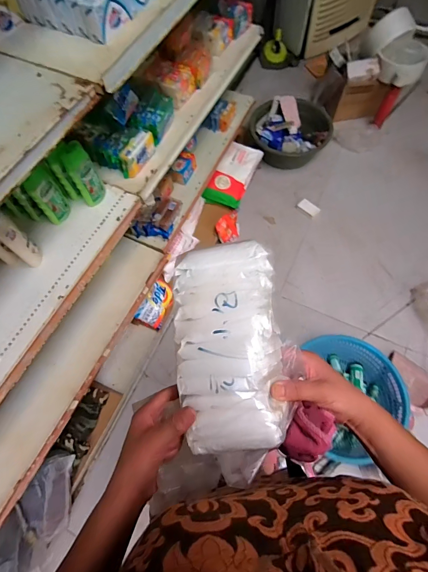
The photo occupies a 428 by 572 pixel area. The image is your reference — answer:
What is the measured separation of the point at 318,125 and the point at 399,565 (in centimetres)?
205.9

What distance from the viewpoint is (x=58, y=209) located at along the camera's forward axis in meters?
0.778

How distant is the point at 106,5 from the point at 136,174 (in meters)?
0.353

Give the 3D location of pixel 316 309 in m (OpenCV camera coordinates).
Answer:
(0.481, 0.112, 1.472)

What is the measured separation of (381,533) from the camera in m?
0.232

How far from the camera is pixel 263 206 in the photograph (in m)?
1.617

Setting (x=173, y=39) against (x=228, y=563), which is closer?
(x=228, y=563)

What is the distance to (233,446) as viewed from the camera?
0.334 metres

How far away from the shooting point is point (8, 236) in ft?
2.146

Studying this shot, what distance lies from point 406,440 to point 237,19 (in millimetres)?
1302

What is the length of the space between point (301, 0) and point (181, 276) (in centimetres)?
222.4

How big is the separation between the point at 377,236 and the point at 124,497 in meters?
1.599

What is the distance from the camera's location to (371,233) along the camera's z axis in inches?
61.34

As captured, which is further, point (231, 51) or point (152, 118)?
point (231, 51)

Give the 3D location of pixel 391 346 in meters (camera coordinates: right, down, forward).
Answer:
(0.789, 0.268, 1.389)

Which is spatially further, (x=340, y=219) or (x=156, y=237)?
(x=340, y=219)

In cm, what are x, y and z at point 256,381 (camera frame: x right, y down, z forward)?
(4.5, 10.3, 33.6)

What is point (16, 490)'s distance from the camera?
2.599ft

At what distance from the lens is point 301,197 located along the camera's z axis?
164.1 cm

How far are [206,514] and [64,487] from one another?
0.976 metres

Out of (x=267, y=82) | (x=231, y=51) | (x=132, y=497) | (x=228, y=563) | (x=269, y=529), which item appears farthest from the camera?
(x=267, y=82)

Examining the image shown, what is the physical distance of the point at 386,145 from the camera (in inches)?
66.95

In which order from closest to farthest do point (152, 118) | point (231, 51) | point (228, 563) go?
1. point (228, 563)
2. point (152, 118)
3. point (231, 51)
